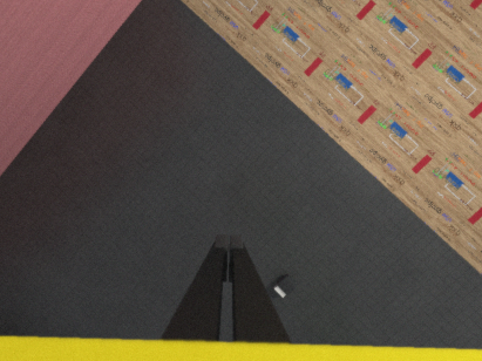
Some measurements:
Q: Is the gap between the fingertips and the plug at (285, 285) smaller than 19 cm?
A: no
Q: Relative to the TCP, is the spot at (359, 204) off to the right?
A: yes
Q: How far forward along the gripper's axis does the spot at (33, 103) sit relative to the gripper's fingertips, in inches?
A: 10.4 in
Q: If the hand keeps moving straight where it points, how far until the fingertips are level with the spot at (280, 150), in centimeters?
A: 25.8 cm
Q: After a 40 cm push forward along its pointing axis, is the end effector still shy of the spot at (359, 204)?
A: no
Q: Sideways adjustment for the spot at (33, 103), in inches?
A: 12.9 in left
